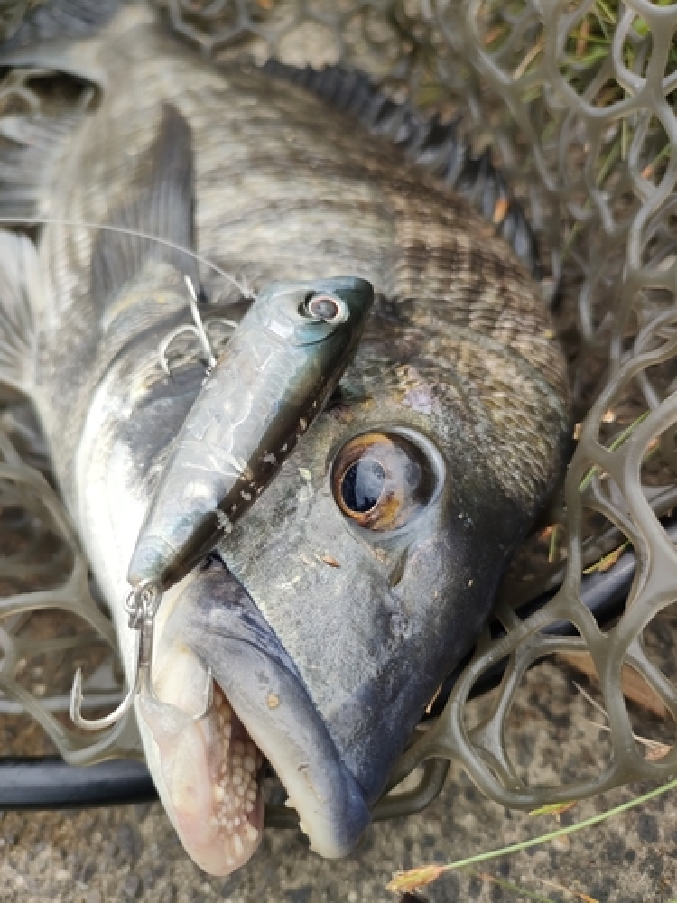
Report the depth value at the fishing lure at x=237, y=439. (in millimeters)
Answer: It's roughly 231 mm from the lens.
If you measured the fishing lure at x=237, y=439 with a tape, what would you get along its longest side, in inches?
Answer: Estimated 3.7 in.
